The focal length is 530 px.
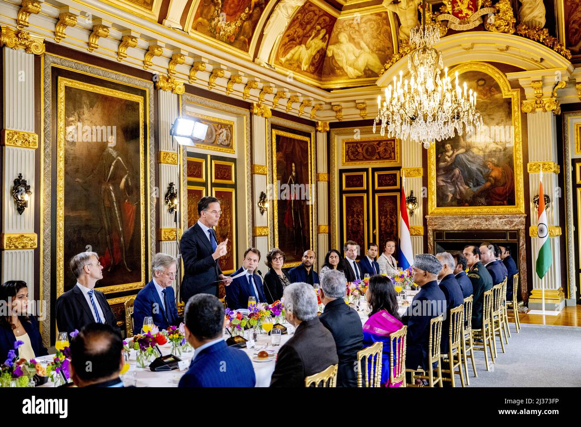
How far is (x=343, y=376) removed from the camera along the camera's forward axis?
13.5ft

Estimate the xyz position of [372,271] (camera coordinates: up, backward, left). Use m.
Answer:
(-1.12, -10.18, -1.57)

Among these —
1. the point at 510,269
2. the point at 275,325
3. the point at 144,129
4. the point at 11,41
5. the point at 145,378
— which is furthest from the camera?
the point at 510,269

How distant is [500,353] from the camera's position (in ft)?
26.6

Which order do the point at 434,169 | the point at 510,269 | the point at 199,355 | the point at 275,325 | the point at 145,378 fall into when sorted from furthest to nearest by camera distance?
1. the point at 434,169
2. the point at 510,269
3. the point at 275,325
4. the point at 145,378
5. the point at 199,355

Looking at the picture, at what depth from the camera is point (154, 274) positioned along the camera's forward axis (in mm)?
5402

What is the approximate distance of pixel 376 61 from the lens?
13211 mm

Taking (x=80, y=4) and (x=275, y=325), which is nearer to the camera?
(x=275, y=325)

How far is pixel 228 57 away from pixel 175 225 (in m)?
3.33

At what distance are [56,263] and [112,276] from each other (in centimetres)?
99

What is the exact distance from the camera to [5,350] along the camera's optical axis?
4.18m

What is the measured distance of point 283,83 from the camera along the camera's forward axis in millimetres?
11688

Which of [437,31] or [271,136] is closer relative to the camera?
[437,31]

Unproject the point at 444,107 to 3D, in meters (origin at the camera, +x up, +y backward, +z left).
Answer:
(1.77, -8.87, -2.58)

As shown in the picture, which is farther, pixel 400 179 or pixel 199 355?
pixel 400 179

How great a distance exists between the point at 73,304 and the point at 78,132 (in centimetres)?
356

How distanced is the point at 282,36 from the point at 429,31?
3.91 metres

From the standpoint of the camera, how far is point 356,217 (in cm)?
1372

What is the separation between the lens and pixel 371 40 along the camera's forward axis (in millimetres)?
13070

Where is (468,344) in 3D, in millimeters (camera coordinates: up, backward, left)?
(-2010, -8156, -2739)

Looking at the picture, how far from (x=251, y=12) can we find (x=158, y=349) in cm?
826

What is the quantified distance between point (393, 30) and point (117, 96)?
7260 millimetres

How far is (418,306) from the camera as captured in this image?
5340mm
